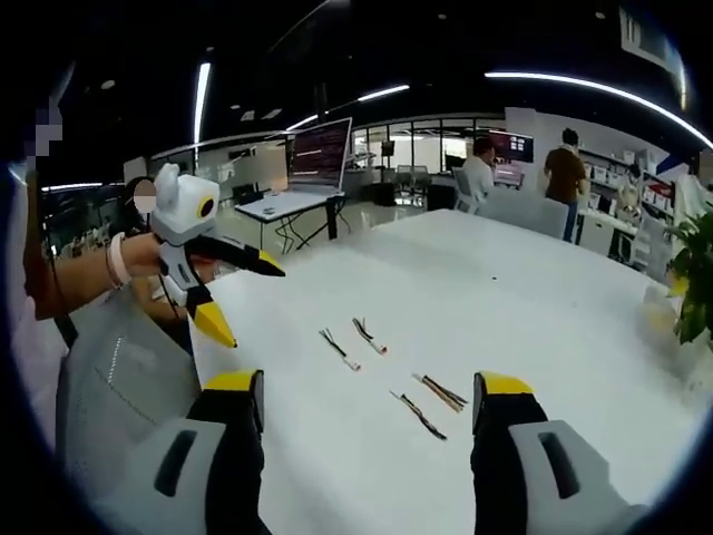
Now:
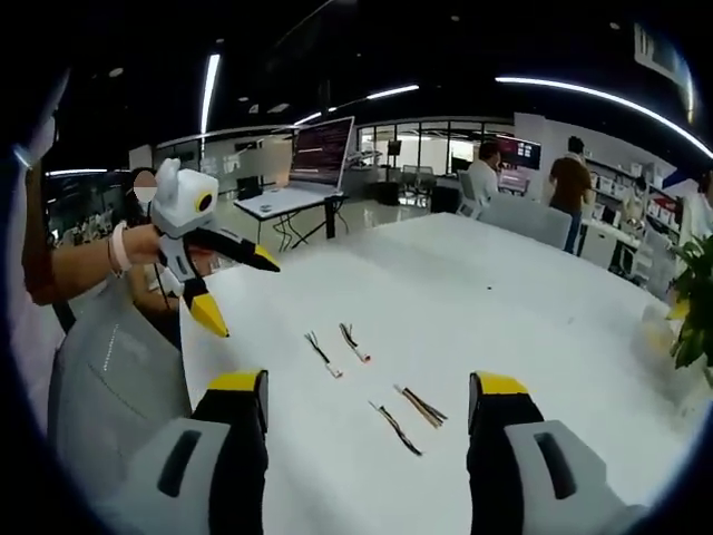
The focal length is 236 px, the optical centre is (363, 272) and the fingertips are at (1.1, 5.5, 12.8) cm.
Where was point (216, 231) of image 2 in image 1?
[218, 238]
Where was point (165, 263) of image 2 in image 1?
[166, 272]
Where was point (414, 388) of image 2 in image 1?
[432, 376]
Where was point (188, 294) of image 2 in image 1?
[192, 303]
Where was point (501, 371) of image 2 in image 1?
[506, 369]
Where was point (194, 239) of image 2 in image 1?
[195, 248]
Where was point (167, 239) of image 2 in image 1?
[168, 246]
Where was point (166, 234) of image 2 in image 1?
[167, 242]
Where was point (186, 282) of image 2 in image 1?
[189, 290]
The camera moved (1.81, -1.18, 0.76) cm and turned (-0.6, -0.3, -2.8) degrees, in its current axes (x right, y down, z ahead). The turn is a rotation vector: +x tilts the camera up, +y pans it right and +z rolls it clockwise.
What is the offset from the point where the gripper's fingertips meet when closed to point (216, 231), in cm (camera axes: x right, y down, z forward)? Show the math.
Same point in image 1: (218, 238)
Lens distortion: too large to triangulate
Depth ≈ 25.8 cm
Right of the camera ≈ -18.8 cm
Down from the camera ≈ -5.3 cm
From the fingertips = (right, down, depth) - fingertips = (-18.8, -5.3, 25.8) - (1.1, 5.5, 12.8) = (-19.9, -10.8, 13.0) cm
Between the fingers? no
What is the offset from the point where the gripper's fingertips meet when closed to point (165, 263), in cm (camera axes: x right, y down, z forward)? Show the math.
Same point in image 1: (166, 272)
Lens distortion: too large to triangulate
Depth ≈ 19.7 cm
Right of the camera ≈ -22.4 cm
Down from the camera ≈ -1.0 cm
From the fingertips = (right, down, depth) - fingertips = (-22.4, -1.0, 19.7) - (1.1, 5.5, 12.8) = (-23.5, -6.5, 6.9) cm
Between the fingers? no
